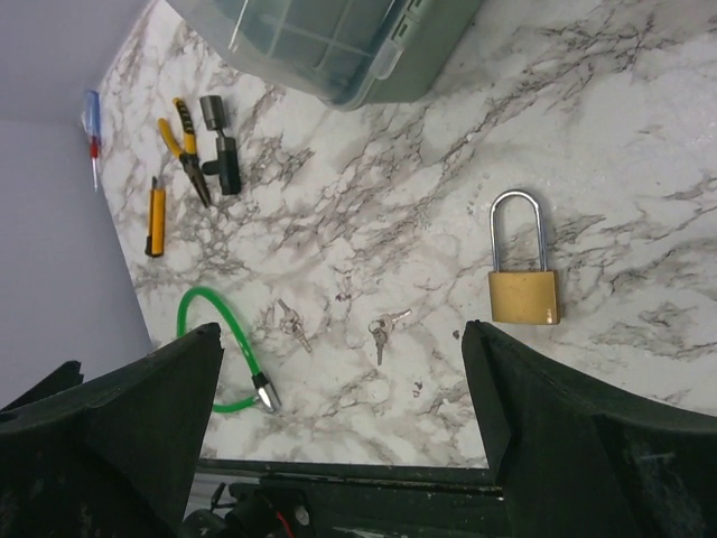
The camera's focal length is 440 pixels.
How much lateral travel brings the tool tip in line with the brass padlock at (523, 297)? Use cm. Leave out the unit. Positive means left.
-14.3

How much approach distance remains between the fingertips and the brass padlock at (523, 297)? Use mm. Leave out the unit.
140

